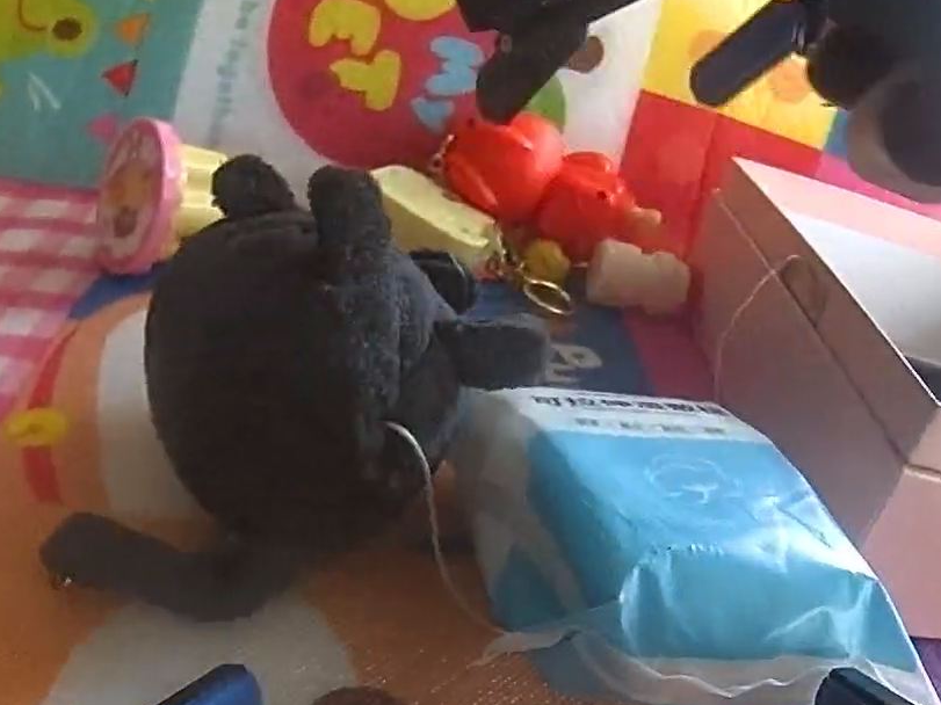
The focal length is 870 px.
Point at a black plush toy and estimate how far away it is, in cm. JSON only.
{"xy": [298, 384], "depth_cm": 15.5}
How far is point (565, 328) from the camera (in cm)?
32.5
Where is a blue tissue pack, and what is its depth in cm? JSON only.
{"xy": [681, 535], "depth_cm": 14.5}
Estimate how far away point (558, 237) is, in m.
0.342
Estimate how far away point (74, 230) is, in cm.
30.0
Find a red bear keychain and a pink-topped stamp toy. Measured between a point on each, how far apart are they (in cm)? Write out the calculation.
Red bear keychain: at (543, 180), depth: about 33.4 cm
Pink-topped stamp toy: at (142, 196), depth: about 26.1 cm
Gap across the image: about 13.8 cm
Depth gap = 33.4 - 26.1 = 7.3 cm
Total distance = sqrt(gap across the image^2 + depth gap^2) = sqrt(13.8^2 + 7.3^2) = 15.6 cm
